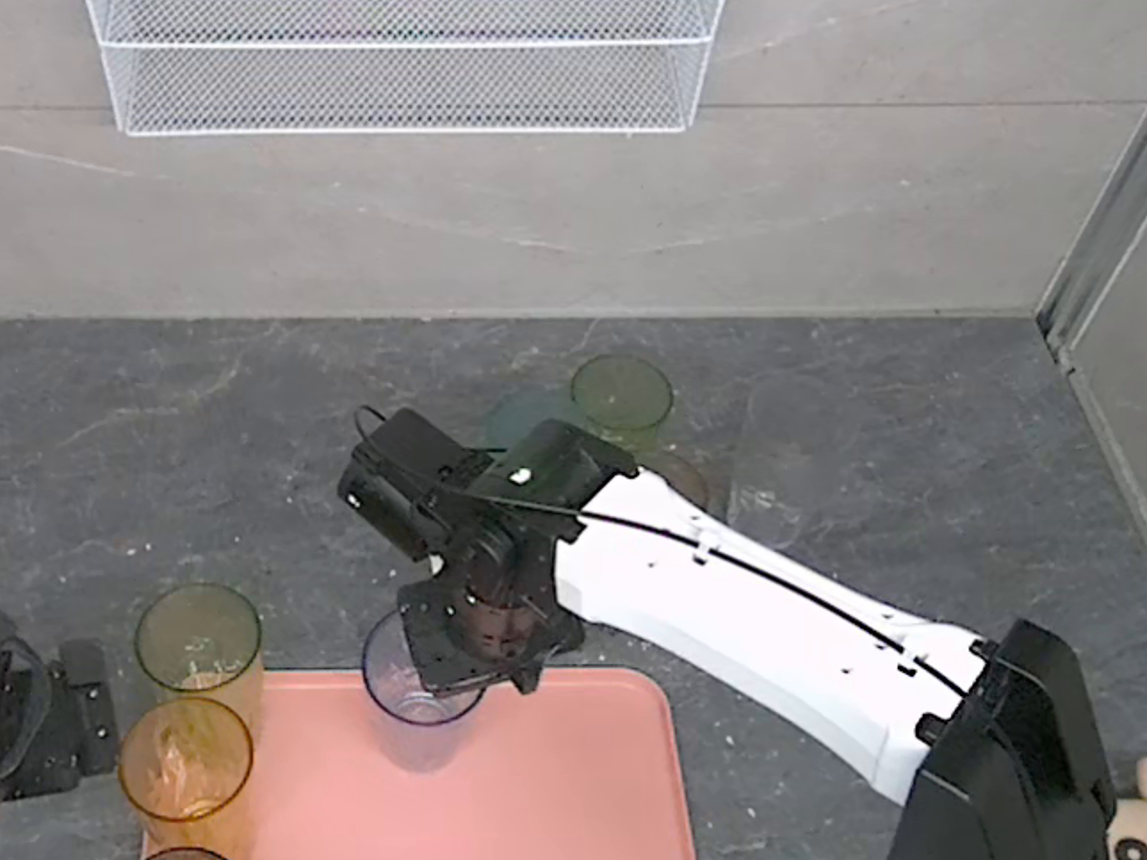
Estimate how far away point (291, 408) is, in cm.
117.2
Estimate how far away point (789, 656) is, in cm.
54.0
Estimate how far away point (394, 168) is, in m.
1.15
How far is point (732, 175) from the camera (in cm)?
114.6
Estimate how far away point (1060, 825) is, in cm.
53.2
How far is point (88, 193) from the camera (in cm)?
115.5
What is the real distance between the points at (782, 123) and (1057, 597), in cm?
45.1
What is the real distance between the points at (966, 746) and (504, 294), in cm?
81.6
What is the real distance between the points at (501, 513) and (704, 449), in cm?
58.1
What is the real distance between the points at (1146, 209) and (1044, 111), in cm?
14.4
